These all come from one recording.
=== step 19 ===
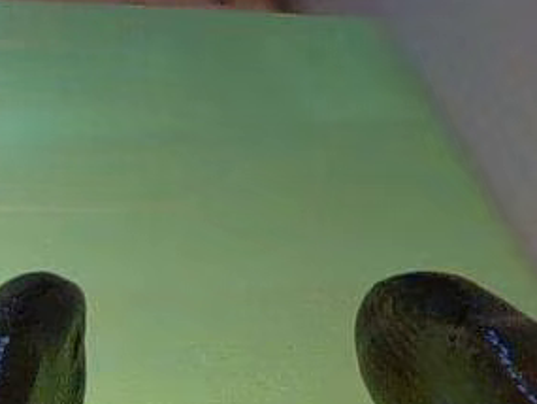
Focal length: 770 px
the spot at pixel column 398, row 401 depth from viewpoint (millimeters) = 97
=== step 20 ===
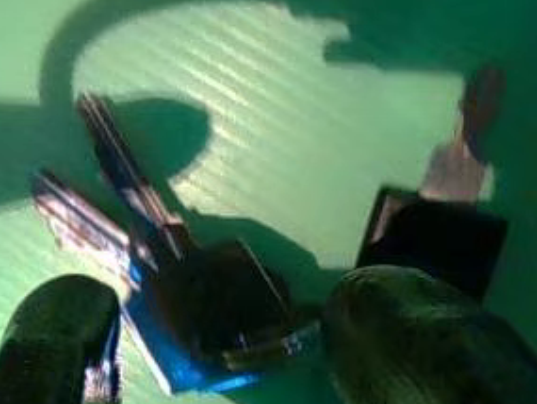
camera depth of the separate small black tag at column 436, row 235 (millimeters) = 132
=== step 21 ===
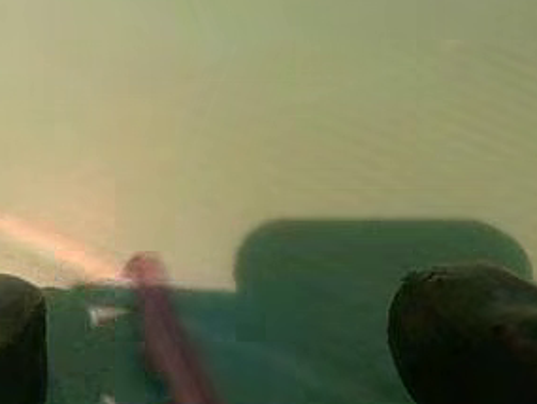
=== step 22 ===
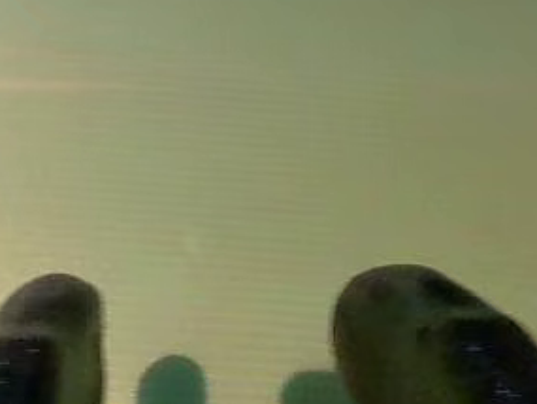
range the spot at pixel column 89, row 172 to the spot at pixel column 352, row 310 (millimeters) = 102
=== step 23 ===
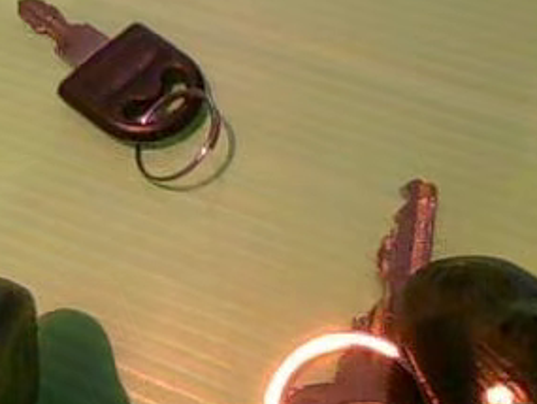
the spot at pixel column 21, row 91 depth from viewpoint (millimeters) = 135
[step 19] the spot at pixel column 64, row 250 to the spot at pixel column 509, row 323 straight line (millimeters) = 349
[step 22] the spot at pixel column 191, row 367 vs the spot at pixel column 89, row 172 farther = spot at pixel column 89, row 172
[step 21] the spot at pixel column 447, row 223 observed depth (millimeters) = 125
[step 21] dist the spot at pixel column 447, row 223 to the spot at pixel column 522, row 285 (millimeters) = 32
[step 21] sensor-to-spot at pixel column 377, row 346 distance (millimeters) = 115
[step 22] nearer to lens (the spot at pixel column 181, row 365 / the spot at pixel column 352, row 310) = spot at pixel column 352, row 310
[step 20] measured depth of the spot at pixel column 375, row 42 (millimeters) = 130
